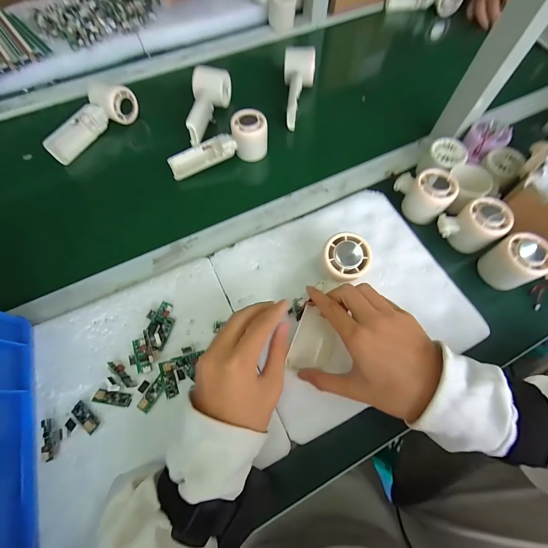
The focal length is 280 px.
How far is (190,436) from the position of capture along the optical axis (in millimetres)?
217

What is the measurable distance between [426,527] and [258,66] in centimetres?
93.6

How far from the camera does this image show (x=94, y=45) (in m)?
0.530

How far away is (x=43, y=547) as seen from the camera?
0.247 metres

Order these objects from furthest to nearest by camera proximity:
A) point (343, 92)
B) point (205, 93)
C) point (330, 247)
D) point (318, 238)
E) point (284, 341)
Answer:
point (343, 92) → point (205, 93) → point (318, 238) → point (330, 247) → point (284, 341)

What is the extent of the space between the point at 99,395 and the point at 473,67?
61.8 cm

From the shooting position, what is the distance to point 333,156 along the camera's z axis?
0.822 metres

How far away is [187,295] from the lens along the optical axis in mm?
348

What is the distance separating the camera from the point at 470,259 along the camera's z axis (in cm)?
38.8

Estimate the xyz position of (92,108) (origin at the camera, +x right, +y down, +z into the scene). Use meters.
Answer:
(-0.301, -0.274, 0.456)

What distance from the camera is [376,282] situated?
0.357 meters

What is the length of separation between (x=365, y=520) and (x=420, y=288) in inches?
12.61

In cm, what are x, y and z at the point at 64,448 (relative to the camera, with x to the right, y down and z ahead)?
(-21.1, 17.6, 27.7)

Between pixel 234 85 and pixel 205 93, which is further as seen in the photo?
pixel 234 85

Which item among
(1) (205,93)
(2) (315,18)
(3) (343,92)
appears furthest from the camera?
(3) (343,92)

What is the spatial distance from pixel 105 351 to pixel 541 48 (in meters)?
0.969

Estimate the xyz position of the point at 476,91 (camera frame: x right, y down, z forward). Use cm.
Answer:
(27.9, -25.2, 37.9)

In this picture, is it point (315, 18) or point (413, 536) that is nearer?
point (413, 536)

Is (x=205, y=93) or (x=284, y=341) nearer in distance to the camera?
(x=284, y=341)

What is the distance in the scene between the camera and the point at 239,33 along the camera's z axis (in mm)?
602

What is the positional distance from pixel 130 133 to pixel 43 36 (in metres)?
0.272

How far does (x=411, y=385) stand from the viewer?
0.738 ft

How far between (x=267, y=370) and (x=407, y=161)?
0.408m
